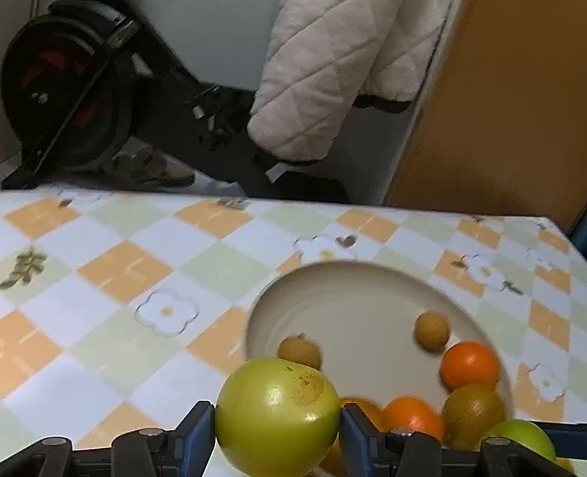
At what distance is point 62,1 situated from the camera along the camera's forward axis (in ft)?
2.95

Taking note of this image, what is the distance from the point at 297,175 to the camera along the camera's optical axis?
1370 mm

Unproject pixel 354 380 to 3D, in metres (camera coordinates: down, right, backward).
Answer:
(0.094, 0.041, -0.284)

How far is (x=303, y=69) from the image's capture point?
2.377ft

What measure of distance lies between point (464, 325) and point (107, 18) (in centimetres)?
102.1

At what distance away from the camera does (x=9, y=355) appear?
0.770ft

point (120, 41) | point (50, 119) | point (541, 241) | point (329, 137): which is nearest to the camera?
point (541, 241)

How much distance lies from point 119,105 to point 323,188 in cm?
62.6

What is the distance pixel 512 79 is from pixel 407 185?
9.62 inches

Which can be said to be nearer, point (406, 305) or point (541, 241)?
point (406, 305)

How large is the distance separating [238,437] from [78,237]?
0.27 metres

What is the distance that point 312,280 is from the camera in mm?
330

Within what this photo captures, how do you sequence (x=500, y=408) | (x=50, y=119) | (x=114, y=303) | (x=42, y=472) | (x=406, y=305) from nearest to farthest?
(x=42, y=472) → (x=500, y=408) → (x=114, y=303) → (x=406, y=305) → (x=50, y=119)

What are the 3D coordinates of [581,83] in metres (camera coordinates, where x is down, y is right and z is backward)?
(-0.249, 0.425, -0.528)

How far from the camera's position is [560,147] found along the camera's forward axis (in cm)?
59.1

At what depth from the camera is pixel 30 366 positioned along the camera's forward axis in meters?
0.23

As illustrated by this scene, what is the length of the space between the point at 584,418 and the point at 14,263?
0.50 m

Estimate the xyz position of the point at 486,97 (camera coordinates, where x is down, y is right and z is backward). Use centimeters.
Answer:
(-21.6, 28.2, -58.6)

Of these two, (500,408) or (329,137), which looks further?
(329,137)

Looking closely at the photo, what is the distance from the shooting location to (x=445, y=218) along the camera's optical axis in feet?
1.72

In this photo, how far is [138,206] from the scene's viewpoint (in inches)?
15.54

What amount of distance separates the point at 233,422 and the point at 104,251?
0.24 meters

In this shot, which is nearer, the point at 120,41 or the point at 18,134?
the point at 120,41
